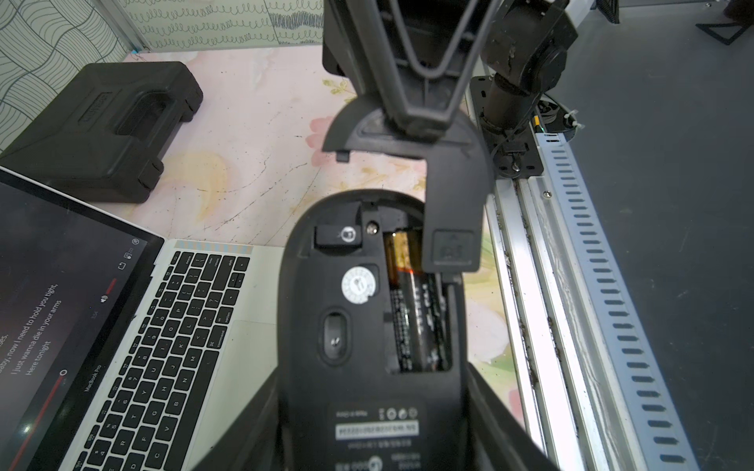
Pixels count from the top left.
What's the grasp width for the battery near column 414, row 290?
~1.6 centimeters.
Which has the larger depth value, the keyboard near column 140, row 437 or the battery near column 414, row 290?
The keyboard.
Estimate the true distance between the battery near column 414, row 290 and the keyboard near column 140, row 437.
~32.7 centimeters.
